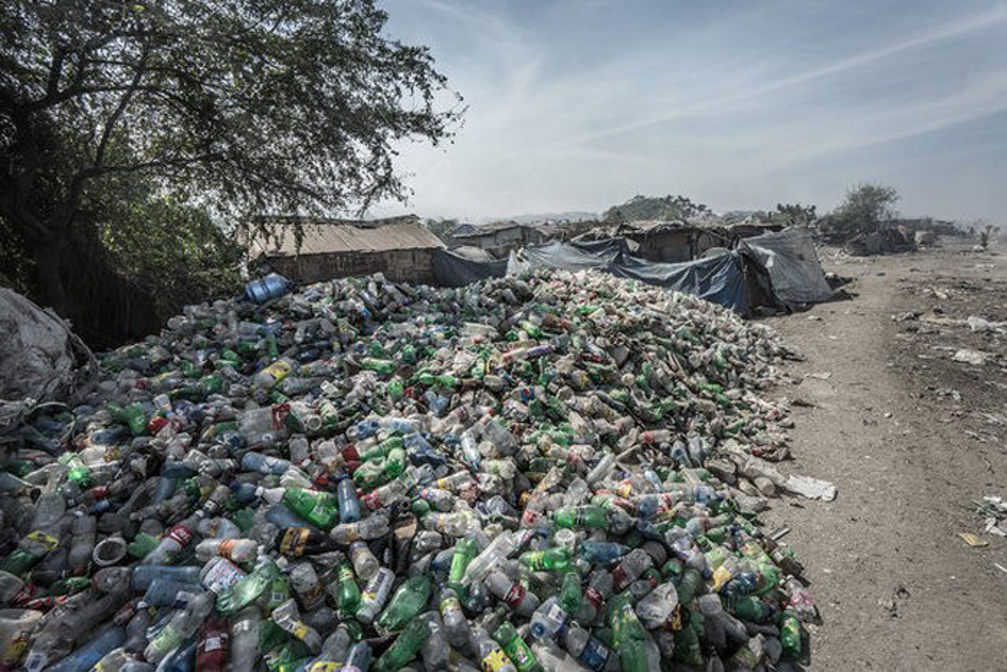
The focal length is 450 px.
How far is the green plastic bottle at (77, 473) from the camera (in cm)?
279.2
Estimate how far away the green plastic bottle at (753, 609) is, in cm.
277.1
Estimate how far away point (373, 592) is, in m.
2.227
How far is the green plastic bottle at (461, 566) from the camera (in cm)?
245.6
